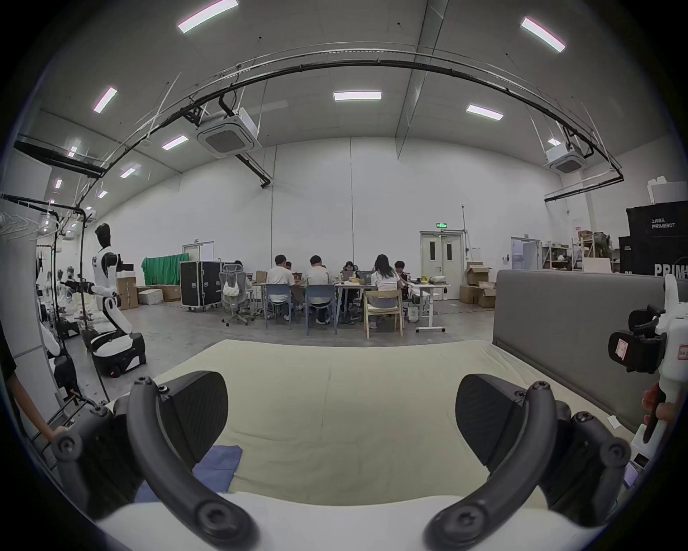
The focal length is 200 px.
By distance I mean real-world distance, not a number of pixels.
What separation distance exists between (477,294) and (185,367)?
260.38 inches

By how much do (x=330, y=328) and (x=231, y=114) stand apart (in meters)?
4.091

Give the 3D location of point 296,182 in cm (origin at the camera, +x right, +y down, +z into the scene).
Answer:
(-159.6, -315.9, 623.8)

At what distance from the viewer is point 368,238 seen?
6187 millimetres

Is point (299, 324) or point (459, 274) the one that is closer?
point (299, 324)

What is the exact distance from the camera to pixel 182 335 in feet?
8.873

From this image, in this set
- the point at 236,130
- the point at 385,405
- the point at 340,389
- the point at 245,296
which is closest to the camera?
the point at 385,405

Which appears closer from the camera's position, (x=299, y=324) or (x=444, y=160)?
(x=299, y=324)

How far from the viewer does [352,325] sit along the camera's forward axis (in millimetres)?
3784

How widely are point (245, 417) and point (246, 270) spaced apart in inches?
261.96

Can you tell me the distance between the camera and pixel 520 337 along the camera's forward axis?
0.890 metres

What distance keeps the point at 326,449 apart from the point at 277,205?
6.878 metres

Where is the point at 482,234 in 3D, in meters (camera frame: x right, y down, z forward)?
(4.761, -1.443, 5.923)

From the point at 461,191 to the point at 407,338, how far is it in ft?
18.921

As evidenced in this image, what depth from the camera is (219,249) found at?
6.519 metres

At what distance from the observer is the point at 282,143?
6.146 m

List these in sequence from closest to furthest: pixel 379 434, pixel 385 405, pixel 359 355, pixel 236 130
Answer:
pixel 379 434, pixel 385 405, pixel 359 355, pixel 236 130

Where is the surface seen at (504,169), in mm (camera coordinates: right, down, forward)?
(6285, -4181, 5626)

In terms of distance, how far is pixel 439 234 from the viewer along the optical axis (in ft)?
20.095

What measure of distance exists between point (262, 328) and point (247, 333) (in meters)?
0.368

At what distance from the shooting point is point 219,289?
202.98 inches

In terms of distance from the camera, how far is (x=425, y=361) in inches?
41.75

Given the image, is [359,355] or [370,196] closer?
[359,355]
